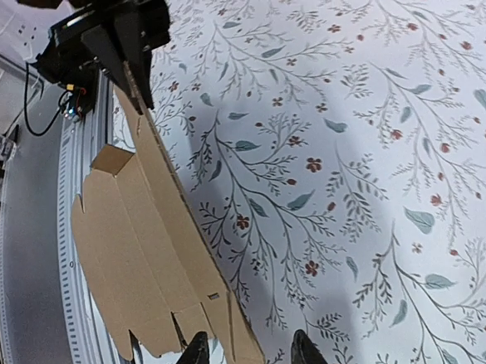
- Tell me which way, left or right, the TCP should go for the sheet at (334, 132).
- right
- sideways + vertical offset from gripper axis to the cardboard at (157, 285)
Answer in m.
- left 0.098 m, down 0.123 m
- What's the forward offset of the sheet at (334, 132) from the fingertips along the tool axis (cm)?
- ~22.5 cm
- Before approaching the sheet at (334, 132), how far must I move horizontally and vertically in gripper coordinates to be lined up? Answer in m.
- right 0.093 m, up 0.031 m
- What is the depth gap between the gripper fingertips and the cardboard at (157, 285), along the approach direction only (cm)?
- ~16.3 cm
